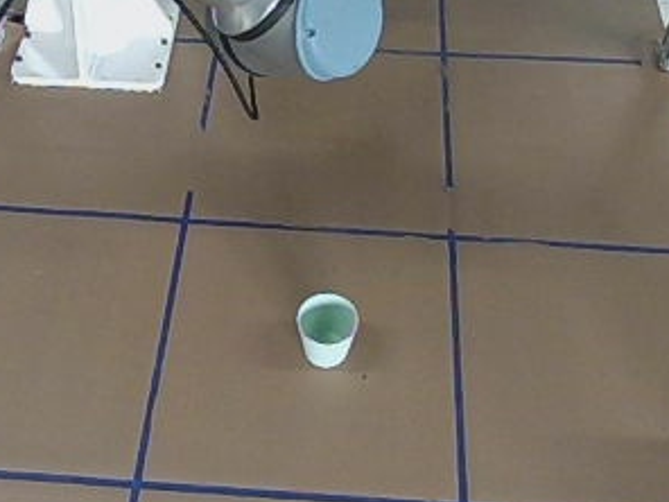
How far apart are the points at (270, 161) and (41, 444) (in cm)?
54.4
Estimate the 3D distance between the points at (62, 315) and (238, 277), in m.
0.250
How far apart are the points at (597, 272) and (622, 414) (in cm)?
22.0
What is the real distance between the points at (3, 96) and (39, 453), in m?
0.646
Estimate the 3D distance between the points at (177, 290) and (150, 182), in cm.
20.6
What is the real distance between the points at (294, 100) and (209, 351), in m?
0.485
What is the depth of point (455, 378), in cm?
110.6
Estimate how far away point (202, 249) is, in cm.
121.9
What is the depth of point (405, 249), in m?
1.227
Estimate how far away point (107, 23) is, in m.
1.402
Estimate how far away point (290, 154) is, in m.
1.326
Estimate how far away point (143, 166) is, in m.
1.313
